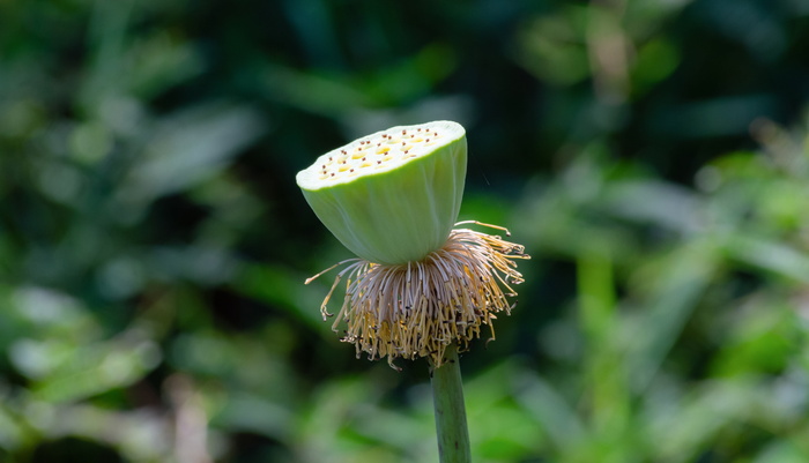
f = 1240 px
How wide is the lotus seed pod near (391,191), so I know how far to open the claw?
4.7 cm

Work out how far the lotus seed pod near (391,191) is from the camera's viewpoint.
36.3 cm

